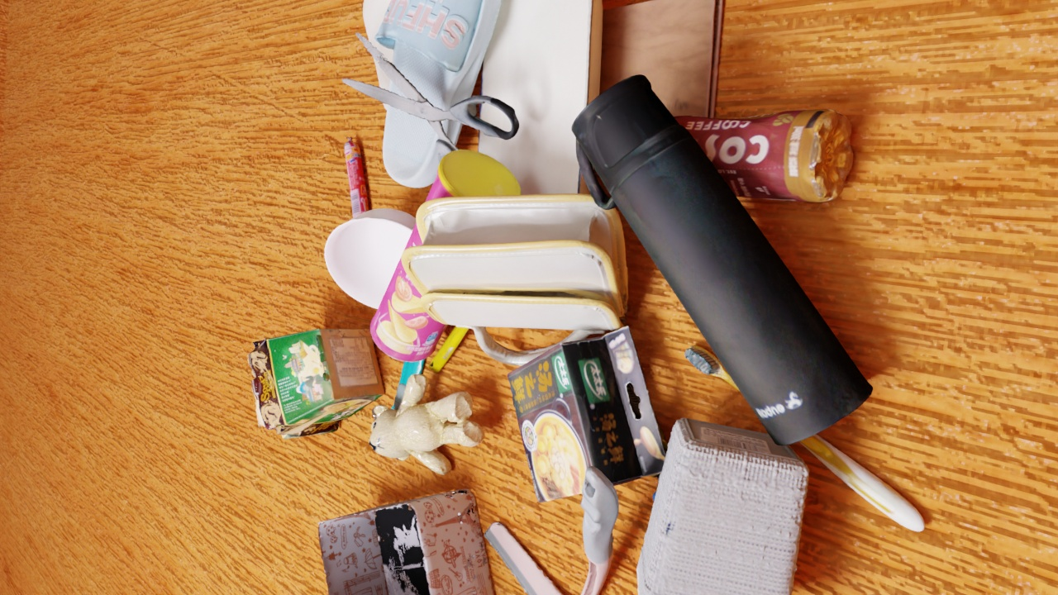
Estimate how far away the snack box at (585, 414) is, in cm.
60.2
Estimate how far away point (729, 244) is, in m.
0.460
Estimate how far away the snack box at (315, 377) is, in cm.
84.1
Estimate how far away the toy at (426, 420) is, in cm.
73.9
